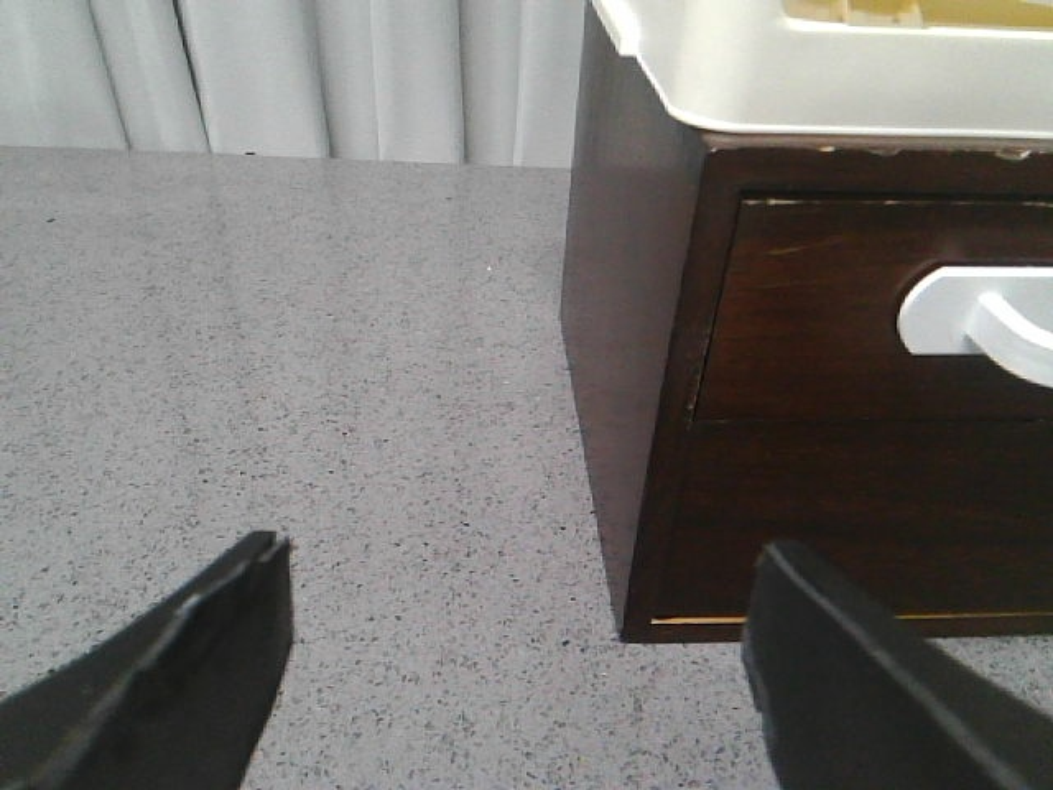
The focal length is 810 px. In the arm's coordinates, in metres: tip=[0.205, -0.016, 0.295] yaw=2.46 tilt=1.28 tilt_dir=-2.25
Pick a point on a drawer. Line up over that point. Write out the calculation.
Drawer: at (856, 328)
Going straight down, the gripper lands: below the picture
Gap right in the picture ≈ 0.103 m
Gap up in the picture ≈ 0.132 m
Picture right, in the arm's axes = (cos(yaw), sin(yaw)) = (cos(2.46), sin(2.46)) = (-0.777, 0.630)
Picture up, in the arm's axes = (-sin(yaw), cos(yaw)) = (-0.630, -0.777)
Move = gap right × picture right + gap up × picture up = 0.103 × (-0.777, 0.630) + 0.132 × (-0.630, -0.777) = (-0.163, -0.038) m
New position = tip + move = (0.205, -0.016) + (-0.163, -0.038) = (0.042, -0.054) m
Length of the move = √((-0.163)² + (-0.038)²) = 0.167 m
Lined up to begin with (within 0.02 m)? 0.167 ≥ 0.02, so no
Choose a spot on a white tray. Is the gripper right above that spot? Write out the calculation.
White tray: at (790, 68)
Going straight down, the gripper lands: below the picture
Gap right in the picture ≈ 0.067 m
Gap up in the picture ≈ 0.141 m
Picture right, in the arm's axes = (cos(yaw), sin(yaw)) = (cos(2.46), sin(2.46)) = (-0.777, 0.630)
Picture up, in the arm's axes = (-sin(yaw), cos(yaw)) = (-0.630, -0.777)
Move = gap right × picture right + gap up × picture up = 0.067 × (-0.777, 0.630) + 0.141 × (-0.630, -0.777) = (-0.141, -0.067) m
New position = tip + move = (0.205, -0.016) + (-0.141, -0.067) = (0.064, -0.083) m
Length of the move = √((-0.141)² + (-0.067)²) = 0.156 m
Lined up (within 0.02 m)? 0.156 ≥ 0.02, so no
